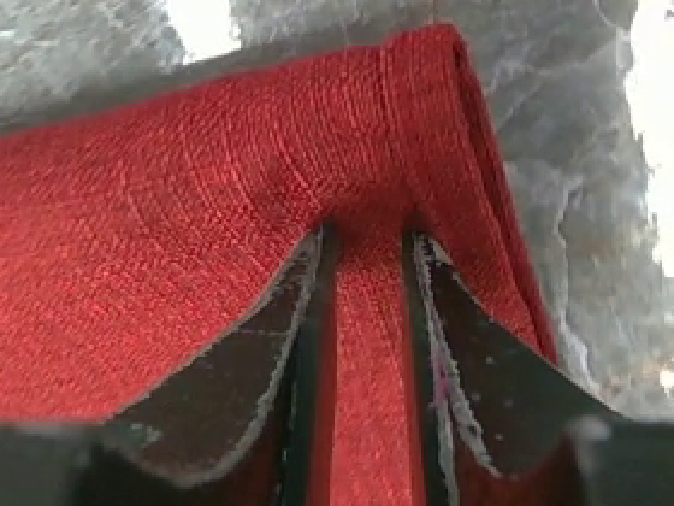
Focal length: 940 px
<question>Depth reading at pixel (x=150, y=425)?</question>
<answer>81 mm</answer>
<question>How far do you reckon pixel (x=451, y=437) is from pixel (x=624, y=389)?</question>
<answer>94 mm</answer>
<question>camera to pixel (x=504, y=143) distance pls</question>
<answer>149 mm</answer>
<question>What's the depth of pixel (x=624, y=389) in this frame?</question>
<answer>165 mm</answer>
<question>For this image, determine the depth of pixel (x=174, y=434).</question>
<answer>78 mm</answer>
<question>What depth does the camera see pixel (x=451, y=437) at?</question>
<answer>80 mm</answer>
